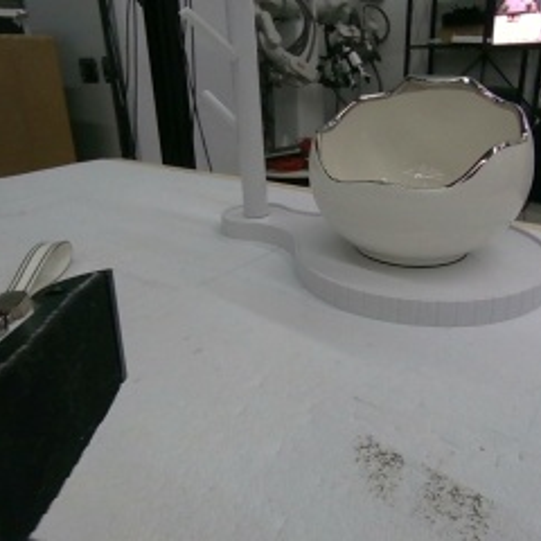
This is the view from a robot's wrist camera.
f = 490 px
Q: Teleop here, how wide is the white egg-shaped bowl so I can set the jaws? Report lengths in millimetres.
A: Somewhere near 126 millimetres.
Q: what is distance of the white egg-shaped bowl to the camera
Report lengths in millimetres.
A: I'd estimate 348 millimetres.
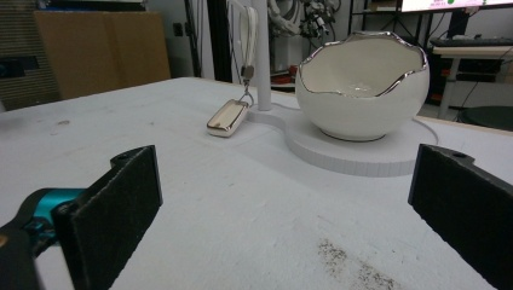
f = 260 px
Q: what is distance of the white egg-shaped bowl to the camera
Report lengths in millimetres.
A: I'd estimate 325 millimetres.
